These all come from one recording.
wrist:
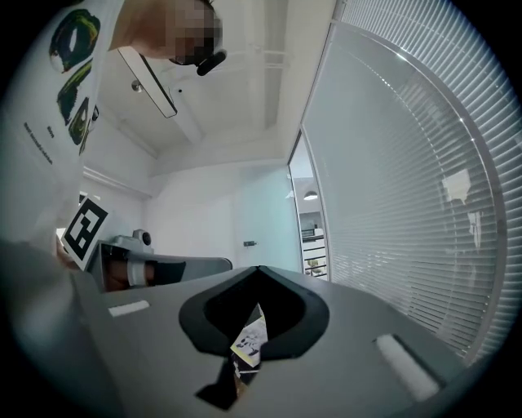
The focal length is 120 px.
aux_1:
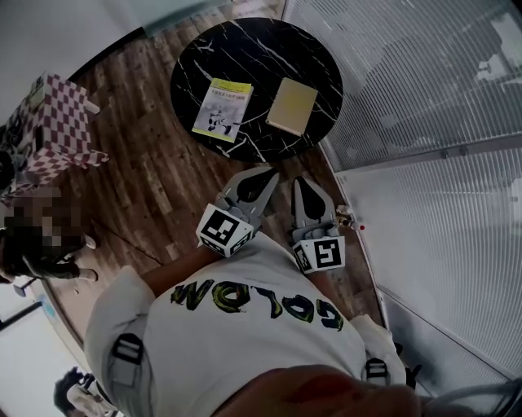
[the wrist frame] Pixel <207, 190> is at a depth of two hundred twelve centimetres.
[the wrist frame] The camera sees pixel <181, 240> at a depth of one hundred ninety-three centimetres.
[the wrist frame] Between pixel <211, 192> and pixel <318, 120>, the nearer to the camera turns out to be pixel <318, 120>.
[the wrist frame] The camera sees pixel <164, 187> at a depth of two hundred fifteen centimetres.
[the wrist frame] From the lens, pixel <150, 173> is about two hundred twenty-four centimetres away.
